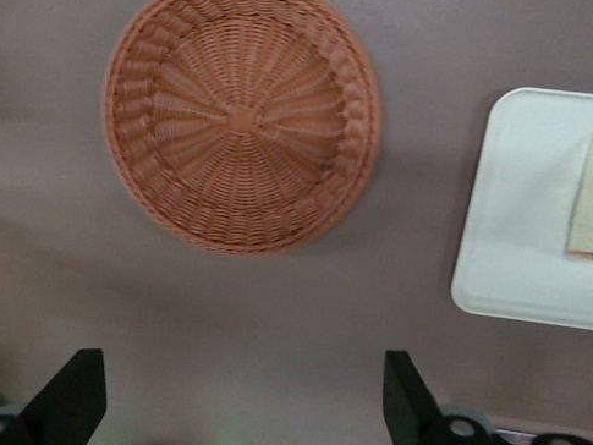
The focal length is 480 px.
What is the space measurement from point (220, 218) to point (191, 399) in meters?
0.290

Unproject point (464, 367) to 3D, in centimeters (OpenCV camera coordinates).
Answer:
(21.2, 18.3, 61.2)

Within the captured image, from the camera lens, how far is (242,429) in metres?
0.683

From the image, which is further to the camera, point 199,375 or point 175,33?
point 199,375

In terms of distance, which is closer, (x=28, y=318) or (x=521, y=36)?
(x=521, y=36)

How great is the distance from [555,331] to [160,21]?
574mm

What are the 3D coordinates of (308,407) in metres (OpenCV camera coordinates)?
(0.016, 0.253, 0.658)

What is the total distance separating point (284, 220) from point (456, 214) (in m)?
0.198

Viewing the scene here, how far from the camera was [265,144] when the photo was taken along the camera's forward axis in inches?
20.93

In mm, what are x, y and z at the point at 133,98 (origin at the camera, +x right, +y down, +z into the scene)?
(-180, -137, 513)

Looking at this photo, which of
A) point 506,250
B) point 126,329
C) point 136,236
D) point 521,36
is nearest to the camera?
point 521,36

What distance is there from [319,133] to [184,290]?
0.893 feet

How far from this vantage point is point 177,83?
1.705ft

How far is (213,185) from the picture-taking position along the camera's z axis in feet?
1.815

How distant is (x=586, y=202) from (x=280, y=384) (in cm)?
43.5

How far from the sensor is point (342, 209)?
0.504 metres

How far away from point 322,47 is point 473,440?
1.449ft

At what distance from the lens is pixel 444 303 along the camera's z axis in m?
0.586

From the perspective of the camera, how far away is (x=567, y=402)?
0.613 metres

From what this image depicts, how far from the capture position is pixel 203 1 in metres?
0.464

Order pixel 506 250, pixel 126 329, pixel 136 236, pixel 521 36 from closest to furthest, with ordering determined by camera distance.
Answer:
pixel 521 36 → pixel 506 250 → pixel 136 236 → pixel 126 329

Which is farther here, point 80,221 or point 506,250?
point 80,221

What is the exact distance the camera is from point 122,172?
0.520 m
